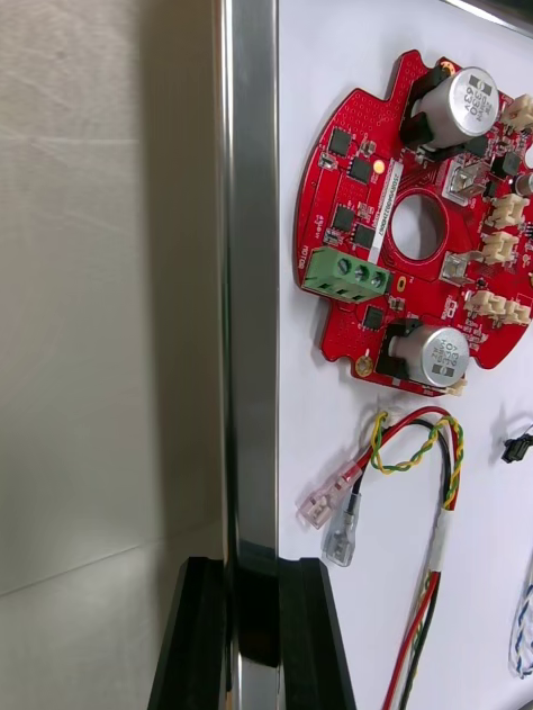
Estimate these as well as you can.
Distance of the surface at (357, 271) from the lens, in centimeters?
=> About 12 centimeters
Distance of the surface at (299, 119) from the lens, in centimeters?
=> About 12 centimeters
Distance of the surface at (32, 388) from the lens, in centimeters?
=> About 9 centimeters
